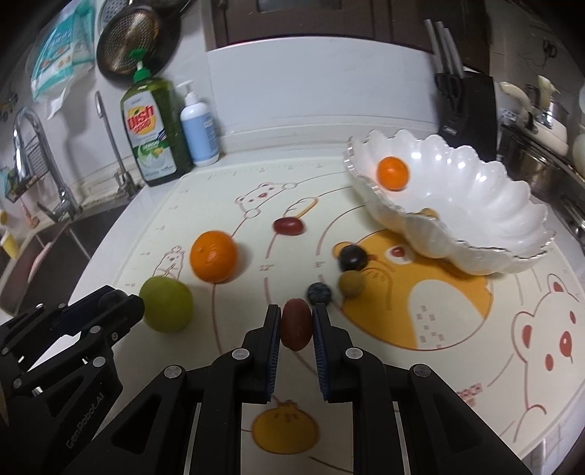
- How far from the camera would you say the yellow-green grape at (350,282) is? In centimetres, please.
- about 17.4 cm
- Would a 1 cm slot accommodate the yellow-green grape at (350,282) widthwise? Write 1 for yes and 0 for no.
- 0
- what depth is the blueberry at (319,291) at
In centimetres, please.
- about 17.4 cm
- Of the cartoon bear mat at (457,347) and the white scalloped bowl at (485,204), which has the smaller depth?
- the cartoon bear mat
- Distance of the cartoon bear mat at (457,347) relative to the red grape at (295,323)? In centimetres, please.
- about 14.0 cm
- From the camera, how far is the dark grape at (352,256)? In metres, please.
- about 0.190 m
